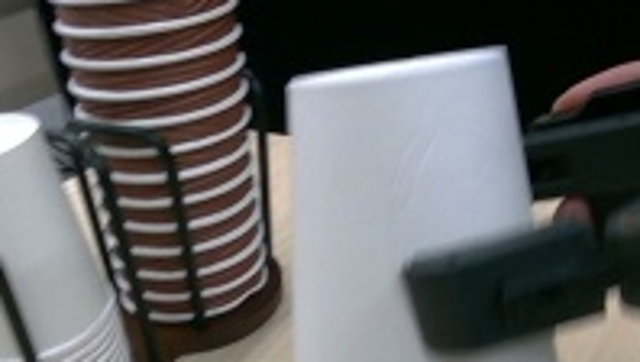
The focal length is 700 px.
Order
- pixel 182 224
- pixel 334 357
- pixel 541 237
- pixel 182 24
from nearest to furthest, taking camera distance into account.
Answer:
pixel 541 237, pixel 334 357, pixel 182 24, pixel 182 224

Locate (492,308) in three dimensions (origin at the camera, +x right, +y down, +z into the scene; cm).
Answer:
(3.6, 2.7, 15.0)

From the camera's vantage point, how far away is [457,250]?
0.156 meters

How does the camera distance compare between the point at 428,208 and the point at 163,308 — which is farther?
the point at 163,308

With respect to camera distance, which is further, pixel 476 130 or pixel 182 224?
pixel 182 224

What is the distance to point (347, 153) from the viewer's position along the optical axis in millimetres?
164

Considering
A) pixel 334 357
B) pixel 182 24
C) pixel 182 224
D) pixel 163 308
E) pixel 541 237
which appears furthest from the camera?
pixel 163 308

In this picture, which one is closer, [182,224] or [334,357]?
[334,357]

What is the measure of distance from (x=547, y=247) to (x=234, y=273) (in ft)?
0.799

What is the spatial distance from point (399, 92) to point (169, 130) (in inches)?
7.40

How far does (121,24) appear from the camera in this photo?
1.005 feet

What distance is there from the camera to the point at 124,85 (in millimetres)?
318

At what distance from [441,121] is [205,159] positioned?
19.6cm

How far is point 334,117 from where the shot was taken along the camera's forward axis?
0.540 ft

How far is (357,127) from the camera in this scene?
162 millimetres

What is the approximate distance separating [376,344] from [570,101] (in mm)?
120

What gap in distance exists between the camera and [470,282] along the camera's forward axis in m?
0.149

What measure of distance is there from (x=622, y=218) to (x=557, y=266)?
1.7 cm

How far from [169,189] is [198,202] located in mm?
19

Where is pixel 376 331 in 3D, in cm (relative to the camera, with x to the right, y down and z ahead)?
(1.3, 3.5, 16.4)

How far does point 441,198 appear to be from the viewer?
0.526 feet

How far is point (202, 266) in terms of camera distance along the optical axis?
35.8cm

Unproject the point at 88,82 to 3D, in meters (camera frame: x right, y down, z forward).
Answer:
(-0.108, -0.046, 0.325)
